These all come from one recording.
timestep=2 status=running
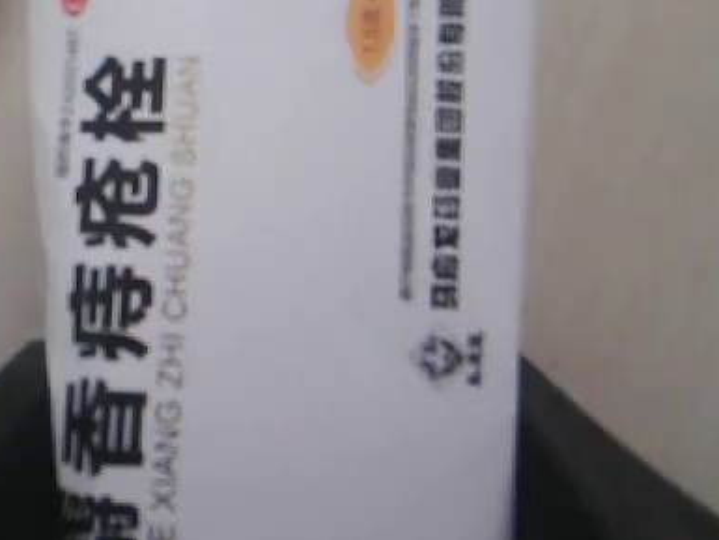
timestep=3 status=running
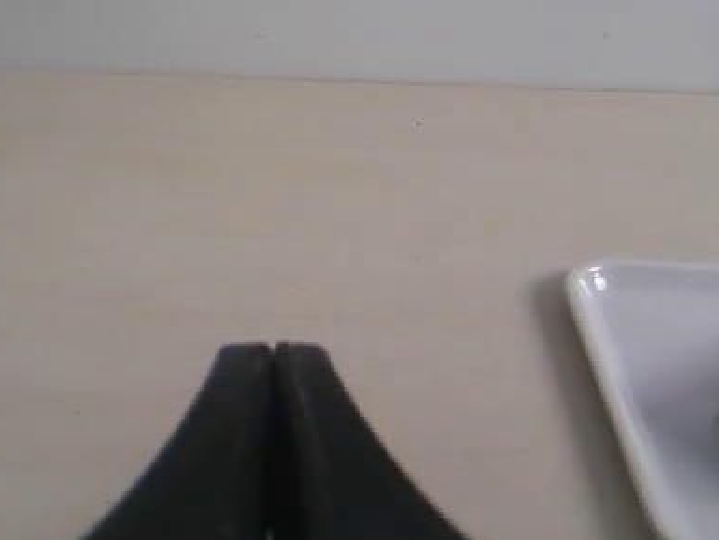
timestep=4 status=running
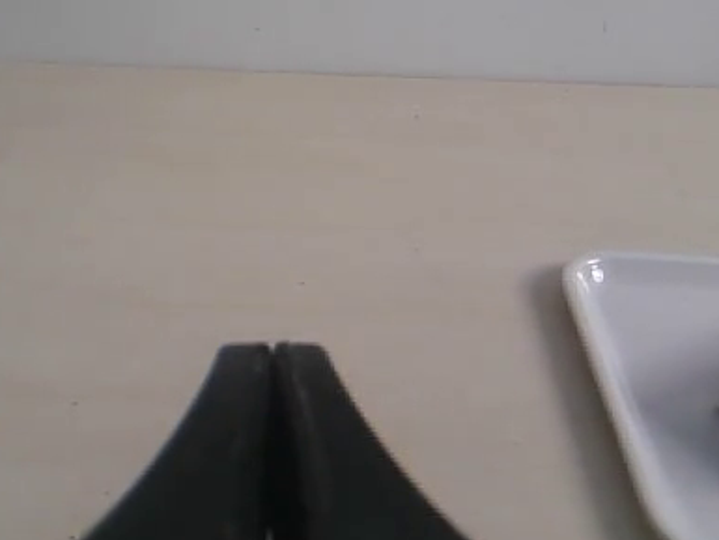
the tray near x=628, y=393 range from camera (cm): 42
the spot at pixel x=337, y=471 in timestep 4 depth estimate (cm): 9
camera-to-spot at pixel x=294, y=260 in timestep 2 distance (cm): 9
